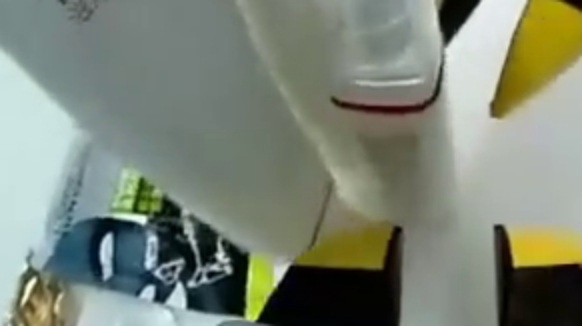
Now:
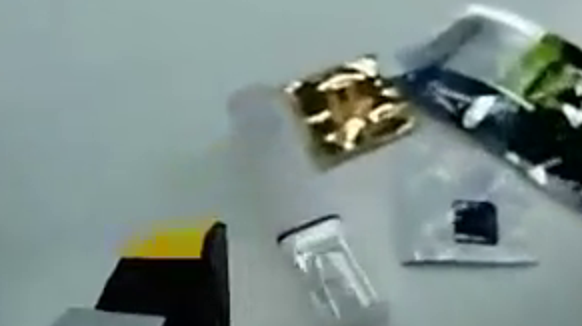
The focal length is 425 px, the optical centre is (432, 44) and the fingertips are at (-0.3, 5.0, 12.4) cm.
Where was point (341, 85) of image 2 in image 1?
[28, 296]
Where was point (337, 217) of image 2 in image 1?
out of view
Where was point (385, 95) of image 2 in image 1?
[50, 285]
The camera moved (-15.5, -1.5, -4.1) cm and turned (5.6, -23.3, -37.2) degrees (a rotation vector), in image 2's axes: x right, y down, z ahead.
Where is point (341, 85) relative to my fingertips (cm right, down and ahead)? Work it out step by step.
Match in image 1: (28, 296)
Lens distortion: too large to triangulate
Estimated depth ≈ 24.3 cm
Right of the camera = (x − centre x) × depth / focal length = (341 − 432) × 24.3 / 425 = -5.2 cm
Down from the camera = (y − centre y) × depth / focal length = (85 − 44) × 24.3 / 425 = 2.3 cm
From the fingertips = (right, down, depth) − fingertips = (-5.2, 2.3, 24.3) − (-0.3, 5.0, 12.4) = (-4.9, -2.7, 11.9) cm
Between the fingers? no
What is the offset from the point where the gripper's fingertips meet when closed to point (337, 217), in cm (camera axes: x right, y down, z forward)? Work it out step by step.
Match in image 1: out of view, so can't triangulate
Estimated depth ≈ 15.7 cm
Right of the camera ≈ -3.8 cm
Down from the camera ≈ 6.9 cm
From the fingertips = (right, down, depth) − fingertips = (-3.8, 6.9, 15.7) − (-0.3, 5.0, 12.4) = (-3.5, 1.9, 3.3) cm
Between the fingers? no
